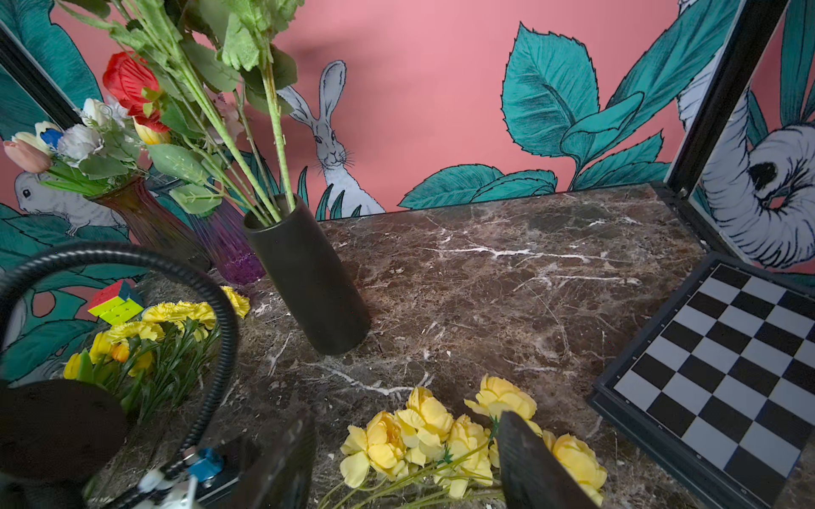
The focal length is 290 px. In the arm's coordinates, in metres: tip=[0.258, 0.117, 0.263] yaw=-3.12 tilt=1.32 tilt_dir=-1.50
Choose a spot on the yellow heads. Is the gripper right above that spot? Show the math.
Yellow heads: pixel (423, 422)
Spot straight below the gripper: below the picture
Offset right in the picture ~ -0.025 m
Offset up in the picture ~ 0.078 m
Picture right, in the arm's axes = (cos(yaw), sin(yaw)) = (cos(-3.12), sin(-3.12)) = (-1.000, -0.022)
Picture up, in the arm's axes = (-sin(yaw), cos(yaw)) = (0.022, -1.000)
Move = offset right * picture right + offset up * picture up = -0.025 * (-1.000, -0.022) + 0.078 * (0.022, -1.000) = (0.027, -0.077) m
Target = tip + move = (0.258, 0.117) + (0.027, -0.077) = (0.285, 0.040) m
Length of the move = sqrt(0.027**2 + (-0.077)**2) = 0.082 m
Lined up (within 0.02 m)? 0.082 >= 0.02, so no
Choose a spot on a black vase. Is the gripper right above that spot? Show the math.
Black vase: pixel (309, 282)
Spot straight below the gripper: below the picture
Offset right in the picture ~ -0.138 m
Offset up in the picture ~ 0.197 m
Picture right, in the arm's axes = (cos(yaw), sin(yaw)) = (cos(-3.12), sin(-3.12)) = (-1.000, -0.022)
Picture up, in the arm's axes = (-sin(yaw), cos(yaw)) = (0.022, -1.000)
Move = offset right * picture right + offset up * picture up = -0.138 * (-1.000, -0.022) + 0.197 * (0.022, -1.000) = (0.142, -0.194) m
Target = tip + move = (0.258, 0.117) + (0.142, -0.194) = (0.400, -0.077) m
Length of the move = sqrt(0.142**2 + (-0.194)**2) = 0.240 m
Lined up (within 0.02 m)? 0.240 >= 0.02, so no
